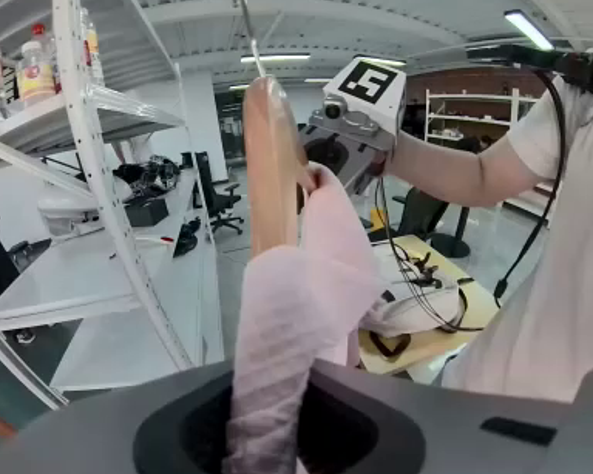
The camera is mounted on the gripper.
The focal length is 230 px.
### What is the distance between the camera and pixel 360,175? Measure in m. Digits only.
0.249

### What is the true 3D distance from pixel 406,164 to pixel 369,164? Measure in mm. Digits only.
149

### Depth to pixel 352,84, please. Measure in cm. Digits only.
23.9

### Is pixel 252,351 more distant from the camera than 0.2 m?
no

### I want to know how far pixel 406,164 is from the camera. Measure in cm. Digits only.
35.2

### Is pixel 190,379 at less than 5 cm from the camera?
no

